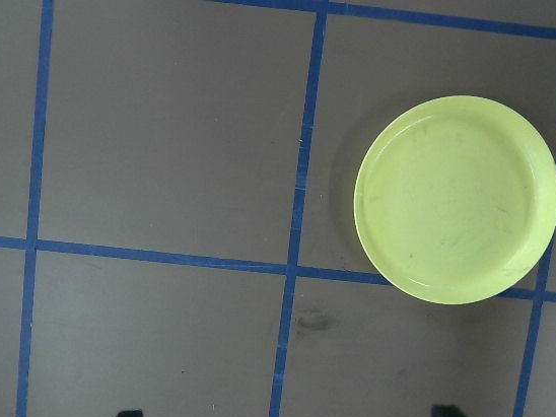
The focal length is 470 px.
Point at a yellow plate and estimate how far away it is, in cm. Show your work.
Position in the image: (457, 188)
Opposite edges: (457, 96), (457, 302)
Size in pixels = 302 - 96 = 206 px
Real size ≈ 18.5 cm
Distance from the camera = focal length · real size / size in pixels = 470 · 18.5 / 206 = 42.2 cm
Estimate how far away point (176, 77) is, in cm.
42.1
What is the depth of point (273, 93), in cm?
42.3
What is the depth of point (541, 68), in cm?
42.2
